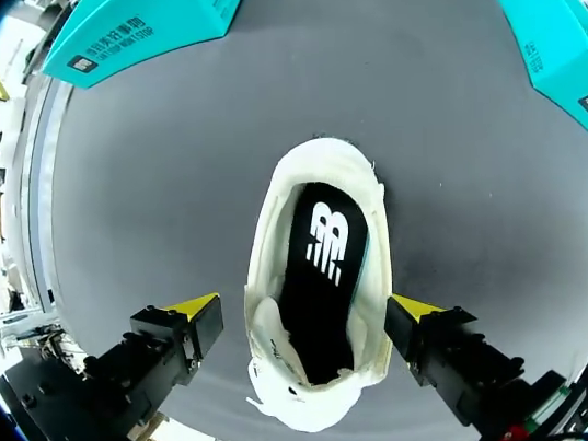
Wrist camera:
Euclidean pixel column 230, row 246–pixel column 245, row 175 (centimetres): 7.1
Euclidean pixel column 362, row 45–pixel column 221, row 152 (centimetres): 18.6
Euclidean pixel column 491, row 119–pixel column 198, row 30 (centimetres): 35.0
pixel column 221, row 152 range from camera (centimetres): 21.6
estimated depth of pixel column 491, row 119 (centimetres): 16.1
